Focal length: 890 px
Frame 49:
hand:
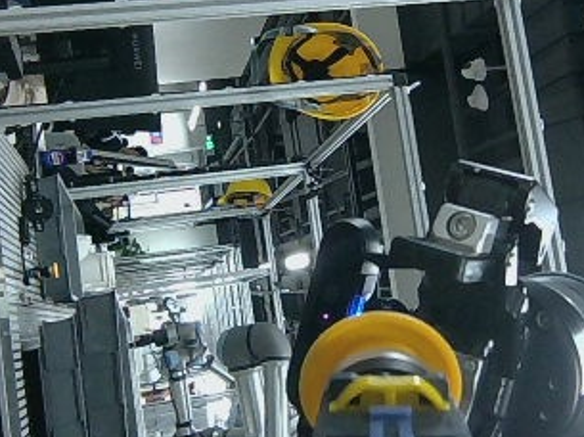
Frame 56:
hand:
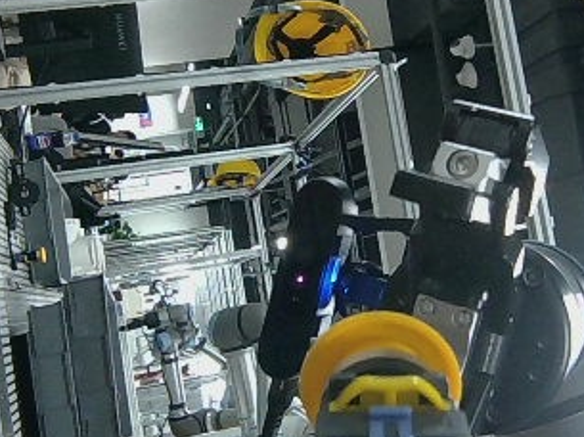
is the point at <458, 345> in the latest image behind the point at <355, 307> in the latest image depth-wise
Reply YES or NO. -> NO
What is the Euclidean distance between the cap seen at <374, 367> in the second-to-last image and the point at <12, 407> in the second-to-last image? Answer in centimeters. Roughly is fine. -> roughly 176cm
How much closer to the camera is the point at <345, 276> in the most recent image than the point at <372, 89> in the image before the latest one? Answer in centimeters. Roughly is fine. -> 166cm
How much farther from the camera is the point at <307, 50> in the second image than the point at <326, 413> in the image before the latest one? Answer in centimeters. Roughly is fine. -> 191cm
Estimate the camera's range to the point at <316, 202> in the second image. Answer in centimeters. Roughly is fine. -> roughly 37cm
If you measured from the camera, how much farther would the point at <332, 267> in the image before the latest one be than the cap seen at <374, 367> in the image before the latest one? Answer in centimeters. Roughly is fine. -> roughly 20cm
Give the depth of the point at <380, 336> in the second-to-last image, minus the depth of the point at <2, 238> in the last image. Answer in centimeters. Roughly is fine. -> -184cm
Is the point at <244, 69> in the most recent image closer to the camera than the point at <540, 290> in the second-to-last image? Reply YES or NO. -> NO
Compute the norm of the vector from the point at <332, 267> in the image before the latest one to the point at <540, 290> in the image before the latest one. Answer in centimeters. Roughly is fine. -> roughly 9cm
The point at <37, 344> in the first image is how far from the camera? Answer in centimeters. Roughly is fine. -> roughly 202cm
